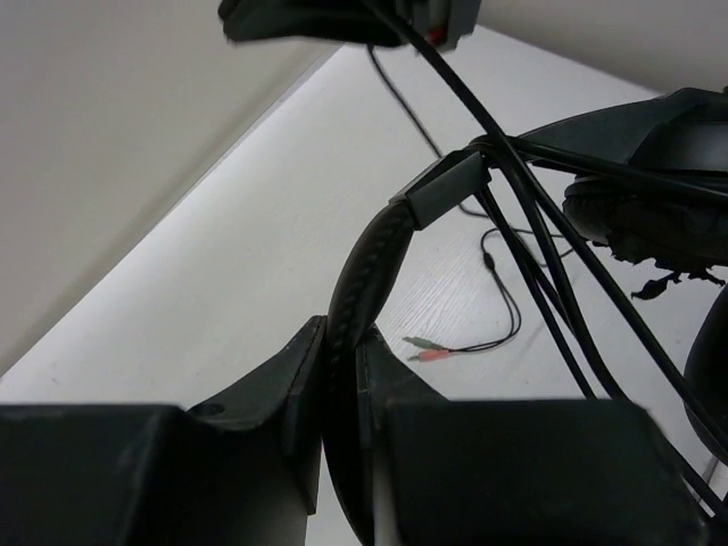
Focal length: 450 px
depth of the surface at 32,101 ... 44 cm
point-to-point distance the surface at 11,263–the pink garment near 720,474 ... no pink garment in this image
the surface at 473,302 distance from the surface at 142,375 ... 41 cm
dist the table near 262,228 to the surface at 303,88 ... 26 cm
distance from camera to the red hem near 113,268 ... no red hem in view
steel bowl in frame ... NO
